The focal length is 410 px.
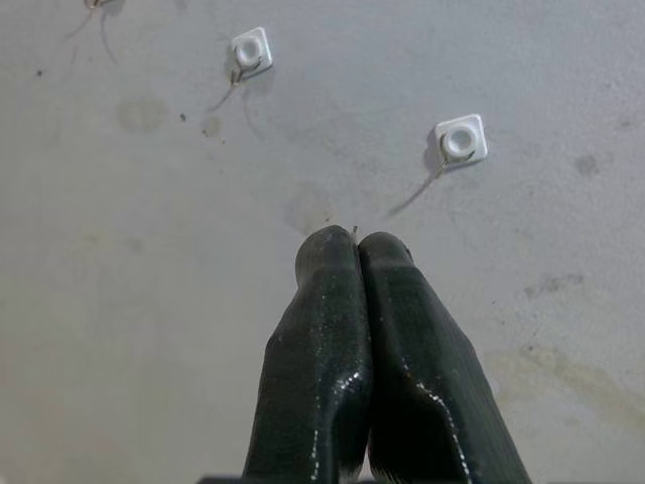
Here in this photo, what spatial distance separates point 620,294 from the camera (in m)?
0.376

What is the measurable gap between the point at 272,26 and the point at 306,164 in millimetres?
153

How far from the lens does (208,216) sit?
1.632ft

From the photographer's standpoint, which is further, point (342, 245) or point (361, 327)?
point (342, 245)

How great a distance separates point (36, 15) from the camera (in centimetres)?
52.2

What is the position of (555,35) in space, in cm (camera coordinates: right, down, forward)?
(20.9, -18.1, 36.4)

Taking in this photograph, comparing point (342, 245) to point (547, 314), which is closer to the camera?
point (342, 245)

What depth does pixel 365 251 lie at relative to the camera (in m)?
0.086

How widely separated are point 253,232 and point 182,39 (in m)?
0.239

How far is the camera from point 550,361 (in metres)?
0.402

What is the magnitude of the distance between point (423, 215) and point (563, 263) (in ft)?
0.455

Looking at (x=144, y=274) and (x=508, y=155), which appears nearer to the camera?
(x=508, y=155)

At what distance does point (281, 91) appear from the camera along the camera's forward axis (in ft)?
1.467

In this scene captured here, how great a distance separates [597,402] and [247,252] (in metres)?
0.396

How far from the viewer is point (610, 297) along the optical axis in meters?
0.379

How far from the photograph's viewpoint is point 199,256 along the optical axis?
510mm

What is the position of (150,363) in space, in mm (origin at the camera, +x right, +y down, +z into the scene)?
(-235, 172, 550)

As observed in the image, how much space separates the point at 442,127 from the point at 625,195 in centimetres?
17.3

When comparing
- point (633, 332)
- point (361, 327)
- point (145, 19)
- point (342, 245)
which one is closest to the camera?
point (361, 327)

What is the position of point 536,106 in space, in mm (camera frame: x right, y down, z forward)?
(198, -121, 376)

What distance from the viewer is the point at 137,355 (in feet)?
1.822

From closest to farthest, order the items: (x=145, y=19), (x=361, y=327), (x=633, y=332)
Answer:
(x=361, y=327), (x=633, y=332), (x=145, y=19)

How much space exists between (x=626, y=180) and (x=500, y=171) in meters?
0.105
